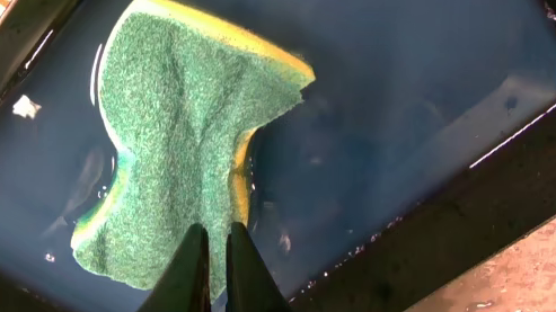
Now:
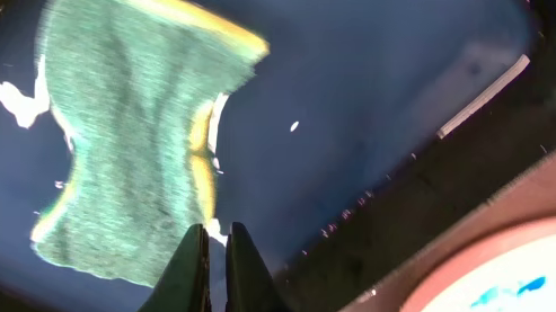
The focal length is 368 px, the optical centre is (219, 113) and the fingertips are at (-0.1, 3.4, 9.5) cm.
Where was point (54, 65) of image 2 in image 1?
[112, 83]
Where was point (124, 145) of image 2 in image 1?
[171, 162]
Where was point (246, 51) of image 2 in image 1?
[295, 77]
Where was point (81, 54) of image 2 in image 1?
[139, 74]
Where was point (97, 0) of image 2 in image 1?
[160, 24]
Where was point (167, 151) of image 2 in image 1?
[211, 169]
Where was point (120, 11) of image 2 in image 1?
[180, 35]
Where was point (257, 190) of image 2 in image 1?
[288, 209]
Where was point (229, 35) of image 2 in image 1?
[276, 62]
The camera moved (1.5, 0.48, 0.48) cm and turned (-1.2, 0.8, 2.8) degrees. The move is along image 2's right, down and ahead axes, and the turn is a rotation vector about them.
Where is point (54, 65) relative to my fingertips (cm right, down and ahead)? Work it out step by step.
In image 1: (112, 83)
Lens distortion: small
Corrected for the turn = (112, 83) rotated by (1.2, -0.8, -2.8) degrees = (105, 81)
Parallax in x = 105 - 54 = 51 px
Pixels from centre = 105 - 219 = -114 px
Depth = (focal length * move right - pixels from centre * move ahead) / parallax = (368 * 1.5 - (-114) * 0.48) / 51 = (552 - (-54.72)) / 51 = 606.72 / 51 = 11.9 cm
Right of the camera = (x - centre x) * depth / focal length = (54 - 219) * 11.9 / 368 = -5.3 cm
Down from the camera = (y - centre y) * depth / focal length = (65 - 113) * 11.9 / 368 = -1.6 cm
From the fingertips = (right, down, depth) - fingertips = (-5.3, -1.6, 11.9) - (-0.1, 3.4, 9.5) = (-5.2, -5.0, 2.4) cm
Between the fingers? no
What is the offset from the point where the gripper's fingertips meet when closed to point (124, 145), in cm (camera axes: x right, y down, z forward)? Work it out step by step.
In image 1: (171, 162)
Lens distortion: small
Corrected for the turn = (171, 162) rotated by (1.2, -0.8, -2.8) degrees = (168, 157)
Parallax in x = 168 - 124 = 44 px
Pixels from centre = 168 - 219 = -51 px
Depth = (focal length * move right - pixels from centre * move ahead) / parallax = (368 * 1.5 - (-51) * 0.48) / 44 = (552 - (-24.48)) / 44 = 576.48 / 44 = 13.1 cm
Right of the camera = (x - centre x) * depth / focal length = (124 - 219) * 13.1 / 368 = -3.4 cm
Down from the camera = (y - centre y) * depth / focal length = (145 - 113) * 13.1 / 368 = 1.1 cm
From the fingertips = (right, down, depth) - fingertips = (-3.4, 1.1, 13.1) - (-0.1, 3.4, 9.5) = (-3.3, -2.3, 3.6) cm
Between the fingers? no
